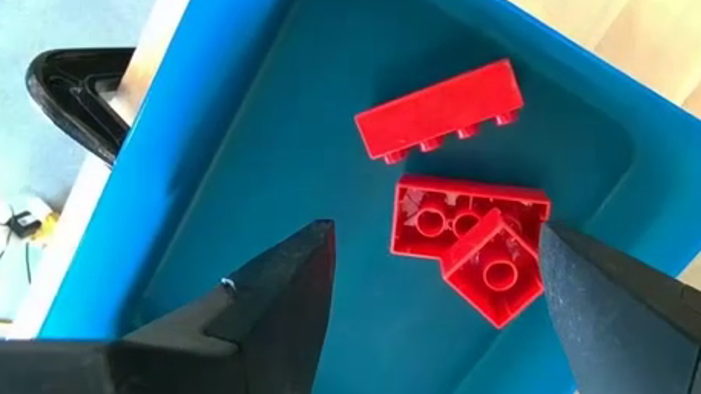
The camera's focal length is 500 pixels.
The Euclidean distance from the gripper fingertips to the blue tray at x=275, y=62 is 6.2 inches.
